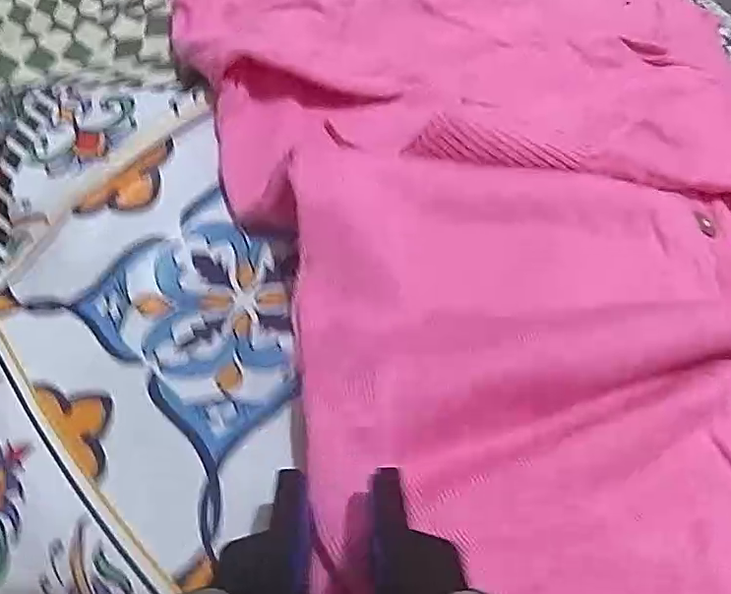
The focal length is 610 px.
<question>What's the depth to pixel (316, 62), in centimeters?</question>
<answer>22</answer>
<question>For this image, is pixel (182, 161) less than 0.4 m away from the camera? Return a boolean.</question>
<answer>true</answer>
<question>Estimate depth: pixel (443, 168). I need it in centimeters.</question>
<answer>20</answer>
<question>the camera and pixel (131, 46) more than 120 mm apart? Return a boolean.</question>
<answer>true</answer>
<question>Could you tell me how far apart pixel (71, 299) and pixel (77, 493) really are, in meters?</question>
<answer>0.07</answer>
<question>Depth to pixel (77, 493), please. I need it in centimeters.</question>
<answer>14</answer>
